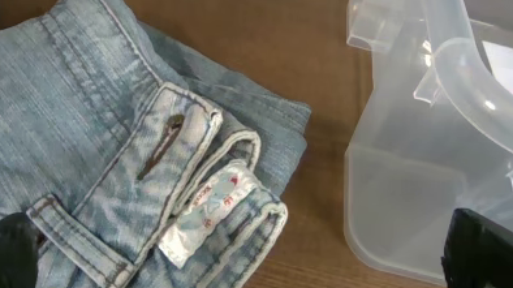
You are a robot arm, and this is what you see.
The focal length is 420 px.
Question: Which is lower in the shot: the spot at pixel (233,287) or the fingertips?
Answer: The spot at pixel (233,287) is lower in the shot.

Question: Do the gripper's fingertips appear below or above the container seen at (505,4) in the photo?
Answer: In the photo, the gripper's fingertips are below the container seen at (505,4).

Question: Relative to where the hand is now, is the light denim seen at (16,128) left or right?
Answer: Looks like left.

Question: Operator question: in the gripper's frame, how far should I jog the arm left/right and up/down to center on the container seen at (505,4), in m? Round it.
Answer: Shift 0.23 meters right and 0.03 meters down.

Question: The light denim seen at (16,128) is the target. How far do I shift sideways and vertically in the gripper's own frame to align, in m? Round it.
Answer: Shift 0.10 meters left and 0.03 meters down.

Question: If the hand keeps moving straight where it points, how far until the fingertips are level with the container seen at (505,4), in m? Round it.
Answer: That'd be 0.29 meters.

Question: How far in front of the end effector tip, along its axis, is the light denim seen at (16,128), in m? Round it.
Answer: About 0.09 meters, forward only.

